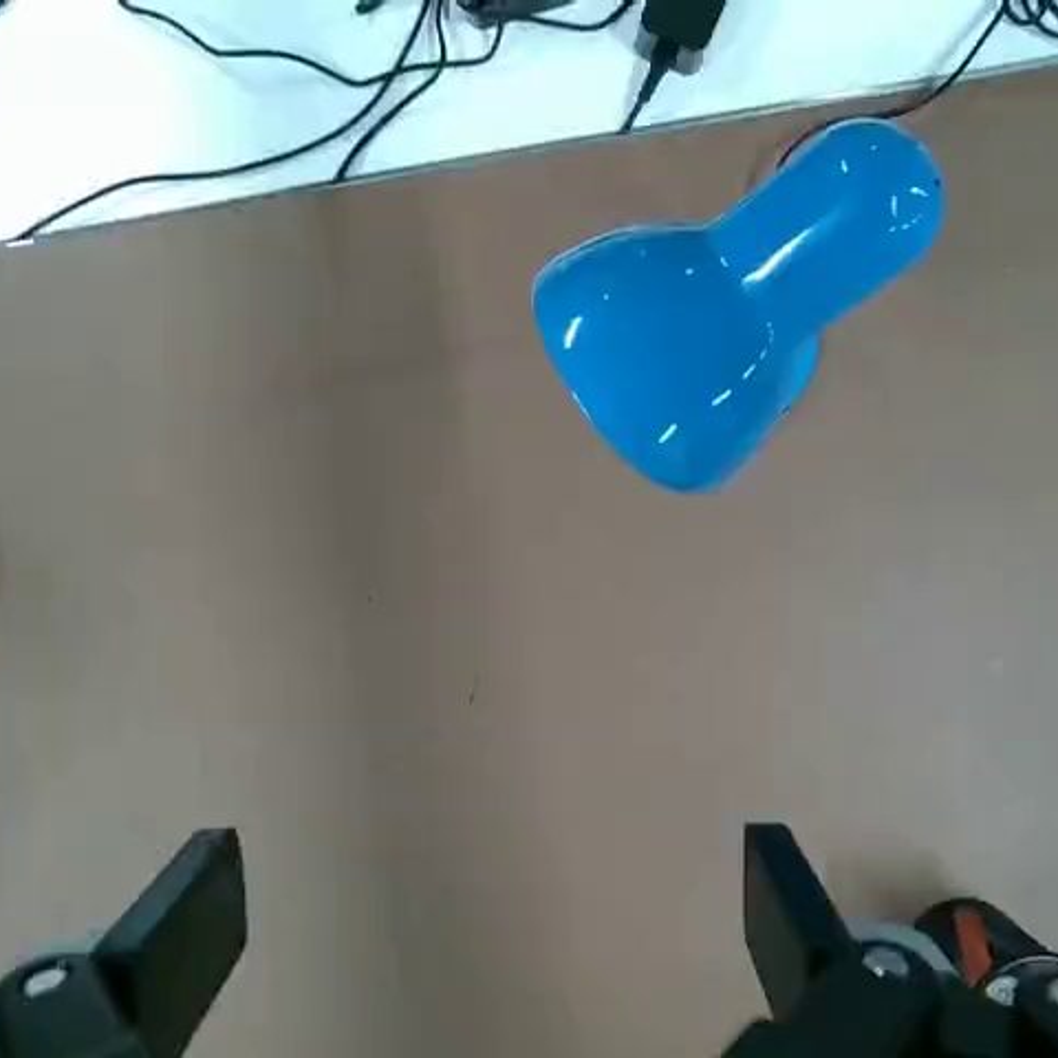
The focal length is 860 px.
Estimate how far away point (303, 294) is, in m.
0.620
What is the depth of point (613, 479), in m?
0.607
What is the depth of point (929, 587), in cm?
59.7
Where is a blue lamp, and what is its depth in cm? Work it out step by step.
Location: (732, 331)
Edges: (575, 401), (942, 218)
Apparent size = sqrt((942 - 575)**2 + (401 - 218)**2) = 410 px
Real size ~ 13.2 cm
Depth = focal length * real size / apparent size = 860 * 13.2 / 410 = 27.7 cm
